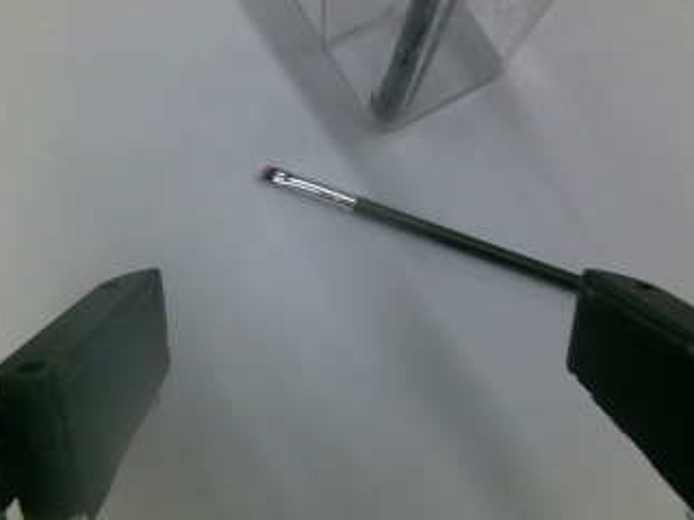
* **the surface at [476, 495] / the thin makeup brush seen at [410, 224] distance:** 3.6 inches
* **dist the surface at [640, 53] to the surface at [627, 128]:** 1.3 inches
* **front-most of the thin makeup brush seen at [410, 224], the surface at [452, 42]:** The surface at [452, 42]
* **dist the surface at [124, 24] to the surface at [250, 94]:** 2.2 inches
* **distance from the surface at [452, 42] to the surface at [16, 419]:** 5.1 inches
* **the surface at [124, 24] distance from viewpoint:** 6.9 inches
